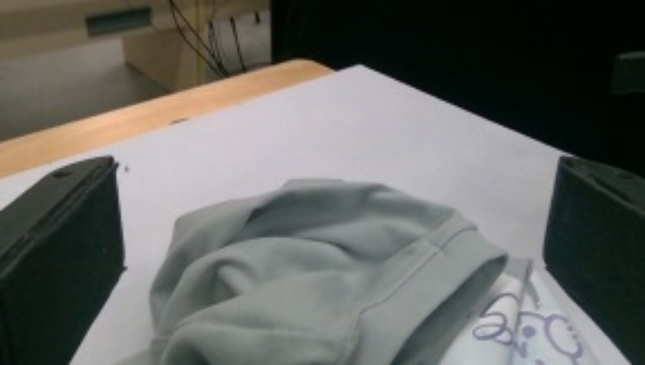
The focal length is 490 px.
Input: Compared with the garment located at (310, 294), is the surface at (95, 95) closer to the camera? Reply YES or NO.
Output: NO
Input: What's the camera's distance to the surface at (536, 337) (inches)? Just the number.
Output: 9.0
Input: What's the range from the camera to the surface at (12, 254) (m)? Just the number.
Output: 0.060
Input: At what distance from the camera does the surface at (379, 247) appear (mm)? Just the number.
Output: 228
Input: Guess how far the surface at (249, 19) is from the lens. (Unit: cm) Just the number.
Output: 172.9
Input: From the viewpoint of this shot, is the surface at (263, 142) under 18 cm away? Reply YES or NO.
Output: NO
